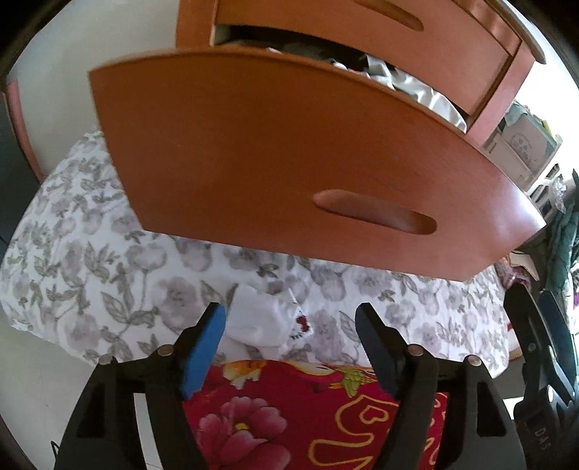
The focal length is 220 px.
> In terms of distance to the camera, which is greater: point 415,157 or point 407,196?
point 407,196
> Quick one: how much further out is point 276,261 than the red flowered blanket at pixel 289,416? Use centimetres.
21.4
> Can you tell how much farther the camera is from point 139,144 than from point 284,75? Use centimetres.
2.5
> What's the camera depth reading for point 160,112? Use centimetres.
8.0
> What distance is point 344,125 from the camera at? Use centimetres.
8.8
